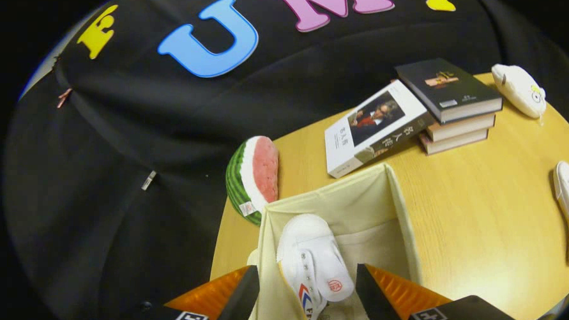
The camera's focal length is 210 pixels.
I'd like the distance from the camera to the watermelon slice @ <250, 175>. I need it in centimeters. about 49.9 cm
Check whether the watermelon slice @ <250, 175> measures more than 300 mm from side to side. nope
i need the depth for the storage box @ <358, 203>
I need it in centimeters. about 31.4 cm
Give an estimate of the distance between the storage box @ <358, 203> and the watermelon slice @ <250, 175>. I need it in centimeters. about 29.2 cm
